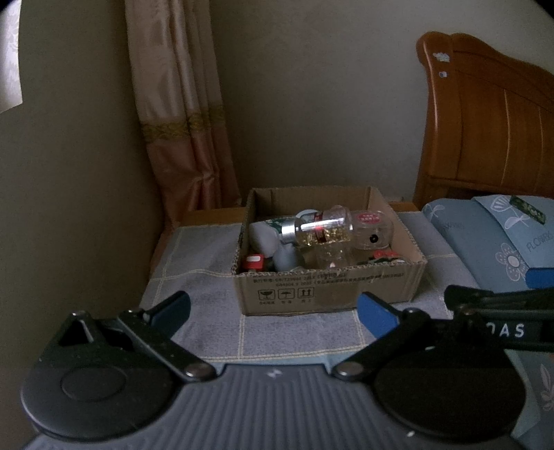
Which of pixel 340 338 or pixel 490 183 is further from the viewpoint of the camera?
pixel 490 183

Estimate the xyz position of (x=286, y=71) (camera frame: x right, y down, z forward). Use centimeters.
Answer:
(4.4, -56.7, 78.1)

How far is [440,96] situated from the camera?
2.056 feet

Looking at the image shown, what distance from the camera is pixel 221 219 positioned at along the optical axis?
0.55m

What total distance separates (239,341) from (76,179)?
0.44 meters

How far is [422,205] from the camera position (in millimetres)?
844

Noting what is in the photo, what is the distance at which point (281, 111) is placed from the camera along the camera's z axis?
86.9 centimetres

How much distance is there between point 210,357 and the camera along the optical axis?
0.28m

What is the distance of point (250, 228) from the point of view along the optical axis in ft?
1.33

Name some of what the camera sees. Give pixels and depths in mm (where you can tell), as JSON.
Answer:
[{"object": "silver cap", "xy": [288, 232], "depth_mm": 348}, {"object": "red label", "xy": [369, 217], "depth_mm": 416}, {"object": "grey bottle", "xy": [266, 238], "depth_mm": 380}, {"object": "wooden headboard", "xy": [485, 121]}, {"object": "curtain", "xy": [180, 121], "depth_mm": 573}, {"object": "open cardboard box", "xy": [311, 294], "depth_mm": 313}]

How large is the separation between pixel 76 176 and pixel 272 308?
0.46 metres

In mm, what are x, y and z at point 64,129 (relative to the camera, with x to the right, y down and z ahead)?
(-405, -199, 346)

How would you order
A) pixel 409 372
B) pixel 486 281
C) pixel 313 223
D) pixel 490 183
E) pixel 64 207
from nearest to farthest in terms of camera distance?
pixel 409 372, pixel 313 223, pixel 64 207, pixel 486 281, pixel 490 183

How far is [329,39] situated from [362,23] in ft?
0.48

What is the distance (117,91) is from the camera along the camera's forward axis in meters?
0.49

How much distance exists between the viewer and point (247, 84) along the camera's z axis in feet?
2.67

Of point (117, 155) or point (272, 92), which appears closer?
point (117, 155)

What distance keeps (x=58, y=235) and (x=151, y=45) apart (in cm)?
47.3
